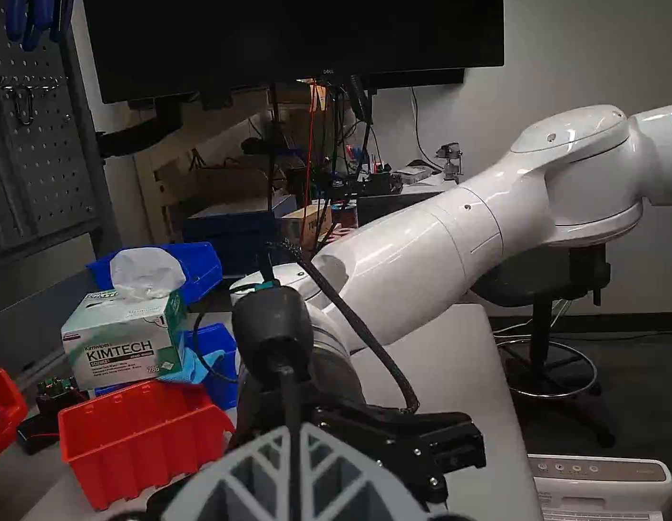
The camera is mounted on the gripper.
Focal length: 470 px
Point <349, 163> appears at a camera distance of 214.3 centimetres.
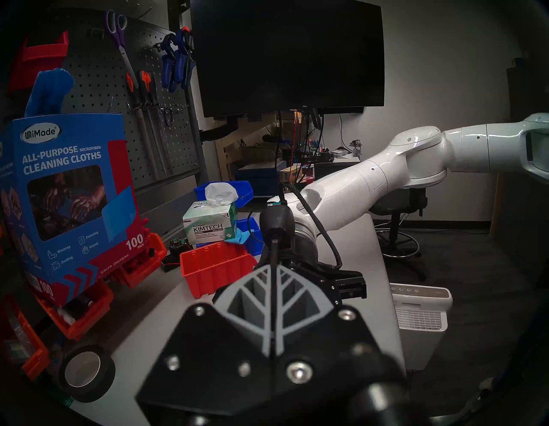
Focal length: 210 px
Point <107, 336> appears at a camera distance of 34.8 centimetres.
